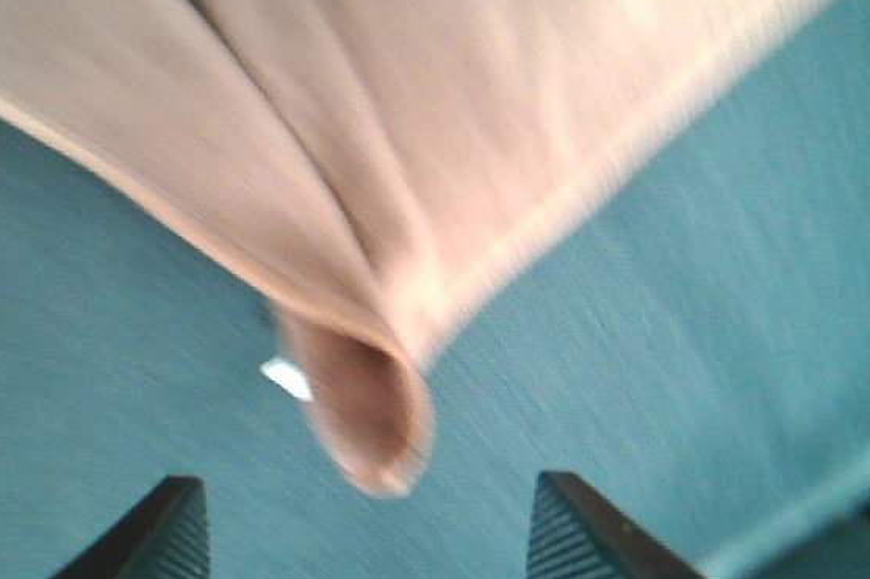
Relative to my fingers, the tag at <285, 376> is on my left.
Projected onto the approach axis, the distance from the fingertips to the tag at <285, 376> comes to 11 centimeters.
